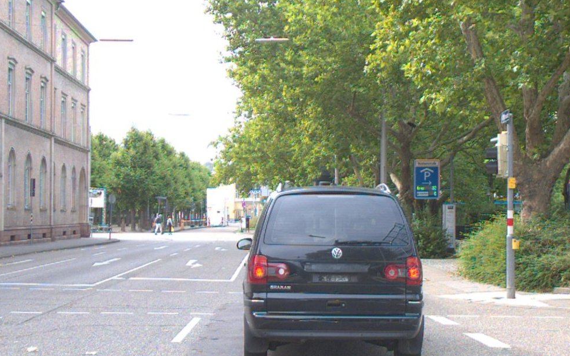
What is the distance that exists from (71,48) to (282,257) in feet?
184

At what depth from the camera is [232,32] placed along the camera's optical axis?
132ft

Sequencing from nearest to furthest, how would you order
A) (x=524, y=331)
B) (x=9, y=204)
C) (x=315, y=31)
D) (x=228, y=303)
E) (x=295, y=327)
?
1. (x=295, y=327)
2. (x=524, y=331)
3. (x=228, y=303)
4. (x=315, y=31)
5. (x=9, y=204)

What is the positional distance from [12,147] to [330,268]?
134 ft

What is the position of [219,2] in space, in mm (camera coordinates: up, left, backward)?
(6980, 2714, -39418)

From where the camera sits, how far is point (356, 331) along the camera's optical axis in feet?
26.9

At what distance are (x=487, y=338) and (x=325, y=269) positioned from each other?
13.4 feet

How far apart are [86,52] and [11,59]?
20780 millimetres

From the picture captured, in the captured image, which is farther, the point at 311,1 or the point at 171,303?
the point at 311,1

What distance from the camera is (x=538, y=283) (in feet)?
64.5

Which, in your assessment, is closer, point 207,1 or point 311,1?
point 311,1

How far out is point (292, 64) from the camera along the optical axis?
3941cm

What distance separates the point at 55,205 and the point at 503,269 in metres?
41.4

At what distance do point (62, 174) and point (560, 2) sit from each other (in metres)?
46.9

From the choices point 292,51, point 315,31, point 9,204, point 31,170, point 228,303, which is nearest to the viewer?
point 228,303

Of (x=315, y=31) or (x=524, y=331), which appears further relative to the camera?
(x=315, y=31)

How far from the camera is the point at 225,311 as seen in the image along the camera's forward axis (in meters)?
15.2

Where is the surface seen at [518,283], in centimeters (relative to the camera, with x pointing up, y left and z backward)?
(-214, -497, -2000)

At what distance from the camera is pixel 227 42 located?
41.1 meters

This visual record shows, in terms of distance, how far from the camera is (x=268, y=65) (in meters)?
44.8

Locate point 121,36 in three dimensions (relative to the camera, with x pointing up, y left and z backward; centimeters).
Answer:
(544, 658, -3821)

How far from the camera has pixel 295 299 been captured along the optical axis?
326 inches

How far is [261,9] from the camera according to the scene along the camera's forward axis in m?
42.3
